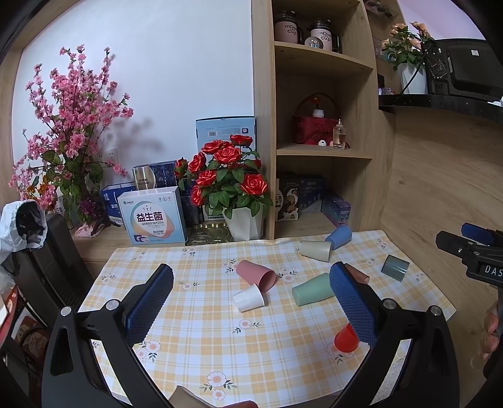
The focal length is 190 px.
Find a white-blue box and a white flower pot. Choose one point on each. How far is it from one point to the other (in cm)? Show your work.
White-blue box: pixel (152, 216), depth ≈ 73.5 cm
White flower pot: pixel (245, 227), depth ≈ 71.8 cm
Offset across the image ≈ 38.9 cm
Depth offset = 73.5 - 71.8 = 1.7 cm
Distance = √(offset across the image² + depth offset²) = √(38.9² + 1.7²) = 38.9 cm
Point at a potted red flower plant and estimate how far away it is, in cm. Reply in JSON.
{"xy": [231, 187], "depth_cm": 59.2}
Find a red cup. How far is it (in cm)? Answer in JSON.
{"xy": [346, 342], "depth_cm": 30.4}
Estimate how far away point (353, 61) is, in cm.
47.7
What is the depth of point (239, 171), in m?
0.56
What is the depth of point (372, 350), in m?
0.04
